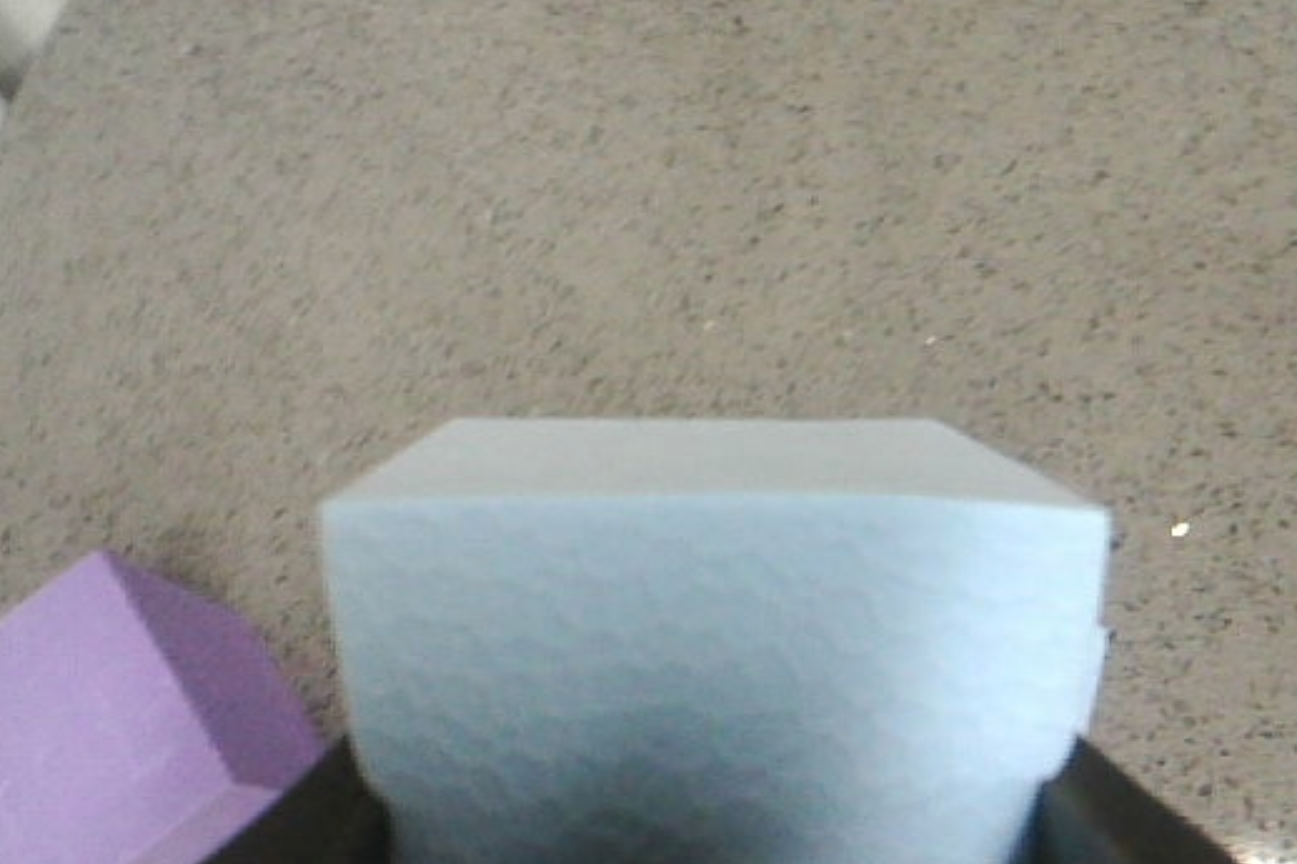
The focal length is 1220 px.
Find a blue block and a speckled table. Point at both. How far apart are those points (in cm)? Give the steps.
Blue block: pixel (704, 810), depth ≈ 9.4 cm
Speckled table: pixel (729, 229), depth ≈ 32.5 cm
Difference in the image plane ≈ 9.6 cm
Depth difference = 32.5 - 9.4 = 23.1 cm
Total distance = sqrt(difference in the image plane^2 + depth difference^2) = sqrt(9.6^2 + 23.1^2) = 25.0 cm
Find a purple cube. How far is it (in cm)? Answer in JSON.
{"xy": [93, 757], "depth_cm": 23.6}
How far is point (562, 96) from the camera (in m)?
0.35
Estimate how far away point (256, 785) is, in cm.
23.9
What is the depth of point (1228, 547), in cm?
28.0
